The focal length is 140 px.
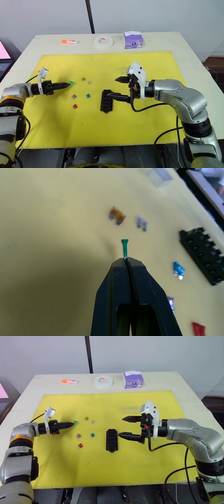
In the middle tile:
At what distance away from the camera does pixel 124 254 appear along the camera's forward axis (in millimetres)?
122

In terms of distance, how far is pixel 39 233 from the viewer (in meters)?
0.102

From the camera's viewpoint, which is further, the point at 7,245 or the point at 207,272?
the point at 207,272

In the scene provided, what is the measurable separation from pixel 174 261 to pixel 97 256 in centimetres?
13.2

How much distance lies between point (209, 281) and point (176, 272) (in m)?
0.101

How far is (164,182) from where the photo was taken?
325mm

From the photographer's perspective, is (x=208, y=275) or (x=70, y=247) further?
(x=208, y=275)

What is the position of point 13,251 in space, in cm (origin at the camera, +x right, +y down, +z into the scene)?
(-6.3, 0.0, 8.7)

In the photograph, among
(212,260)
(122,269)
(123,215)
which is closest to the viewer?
(122,269)

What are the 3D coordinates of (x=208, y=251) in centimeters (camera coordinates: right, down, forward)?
(16.0, 0.1, 23.0)

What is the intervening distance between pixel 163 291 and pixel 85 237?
0.080 metres

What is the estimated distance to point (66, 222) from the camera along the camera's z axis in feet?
0.389

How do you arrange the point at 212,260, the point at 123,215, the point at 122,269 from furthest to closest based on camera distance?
the point at 212,260 → the point at 123,215 → the point at 122,269

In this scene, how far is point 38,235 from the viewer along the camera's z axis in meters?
0.100

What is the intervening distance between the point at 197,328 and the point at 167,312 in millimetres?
131

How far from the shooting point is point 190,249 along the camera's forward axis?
0.240 meters

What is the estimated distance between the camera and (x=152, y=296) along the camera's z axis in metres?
0.060

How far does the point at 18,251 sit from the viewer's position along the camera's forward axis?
89 mm

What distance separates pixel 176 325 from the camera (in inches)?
2.10

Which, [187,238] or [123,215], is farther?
[187,238]

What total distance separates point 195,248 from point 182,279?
0.083m

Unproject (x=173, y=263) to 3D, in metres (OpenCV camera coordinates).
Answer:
(0.086, 0.017, 0.196)
